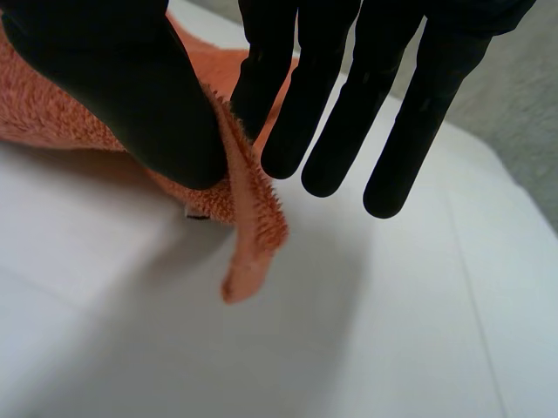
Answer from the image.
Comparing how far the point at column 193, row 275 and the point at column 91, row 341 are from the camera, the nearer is the point at column 91, row 341.
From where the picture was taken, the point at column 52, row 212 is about 14.9 cm away.
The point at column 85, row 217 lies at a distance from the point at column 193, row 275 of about 5.5 cm.
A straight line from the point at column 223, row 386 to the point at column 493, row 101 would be 59.3 cm long.
